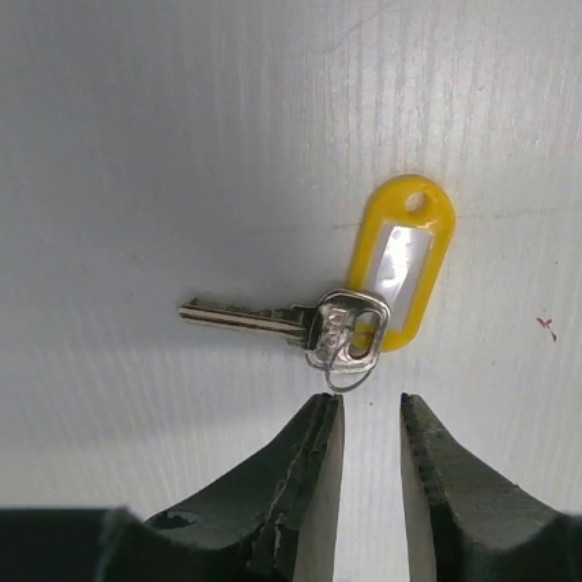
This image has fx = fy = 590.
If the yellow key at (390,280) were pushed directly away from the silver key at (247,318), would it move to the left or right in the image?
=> Right
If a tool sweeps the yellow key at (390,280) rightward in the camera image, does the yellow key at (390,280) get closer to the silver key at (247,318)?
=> No
